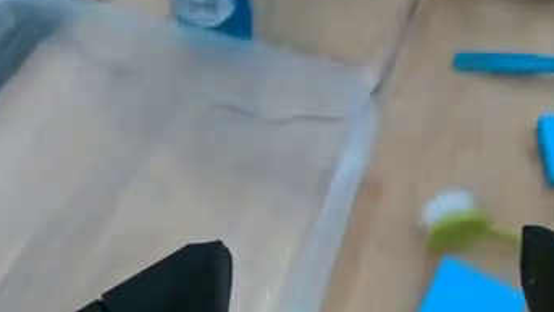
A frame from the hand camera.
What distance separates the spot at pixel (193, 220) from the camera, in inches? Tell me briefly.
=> Looking through the camera, the spot at pixel (193, 220) is about 15.8 in away.
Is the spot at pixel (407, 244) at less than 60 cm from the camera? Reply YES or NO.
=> YES.
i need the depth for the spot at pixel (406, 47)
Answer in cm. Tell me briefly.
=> The camera sees the spot at pixel (406, 47) at a depth of 50.1 cm.
